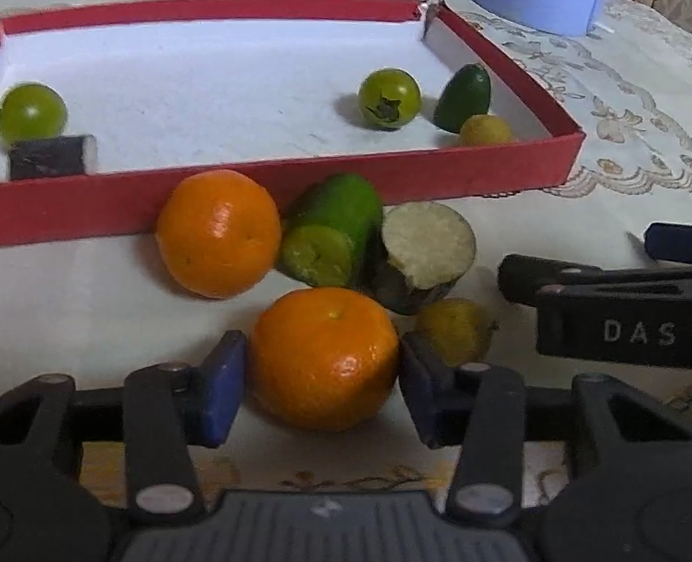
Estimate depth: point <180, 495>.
About 65 millimeters.
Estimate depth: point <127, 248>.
About 199 millimeters.
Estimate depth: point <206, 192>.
About 172 millimeters.
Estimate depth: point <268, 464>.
About 149 millimeters.
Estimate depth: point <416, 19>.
About 373 millimeters.
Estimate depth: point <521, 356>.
About 193 millimeters.
